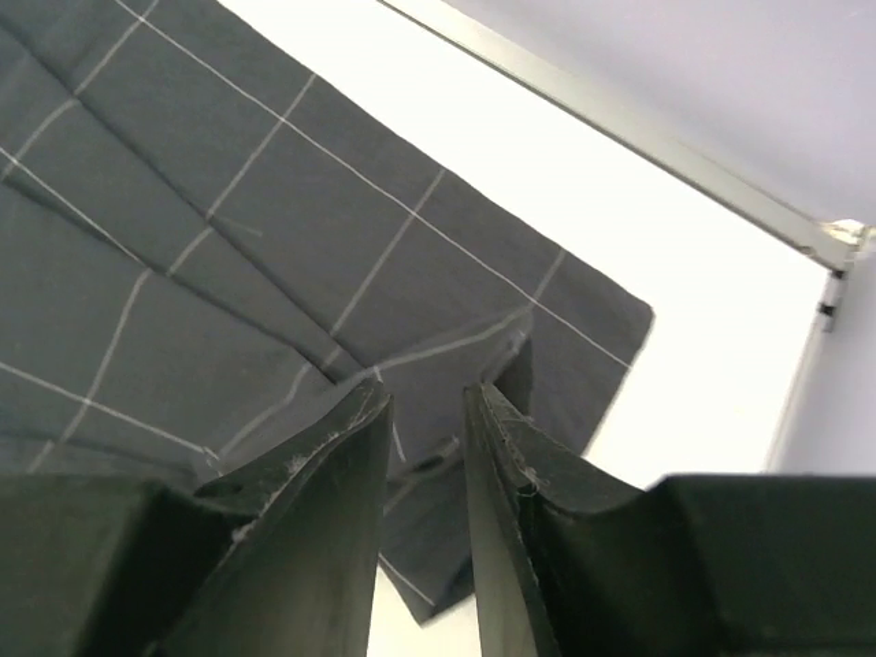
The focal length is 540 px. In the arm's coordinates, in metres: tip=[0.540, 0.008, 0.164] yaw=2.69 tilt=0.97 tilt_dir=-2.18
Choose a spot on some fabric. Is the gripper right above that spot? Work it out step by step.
Fabric: pixel (229, 247)
Spot straight below the gripper: (367, 380)
Gap right in the image ≈ -0.074 m
Gap up in the image ≈ 0.070 m
Image right, in the arm's axes = (cos(yaw), sin(yaw)) = (cos(2.69), sin(2.69)) = (-0.900, 0.436)
Image up, in the arm's axes = (-sin(yaw), cos(yaw)) = (-0.436, -0.900)
Move = gap right × image right + gap up × image up = -0.074 × (-0.900, 0.436) + 0.070 × (-0.436, -0.900) = (0.036, -0.095) m
Target = tip + move = (0.540, 0.008) + (0.036, -0.095) = (0.576, -0.087) m
Distance to move = √(0.036² + (-0.095)²) = 0.102 m
Lined up (within 0.02 m)? 0.102 ≥ 0.02, so no
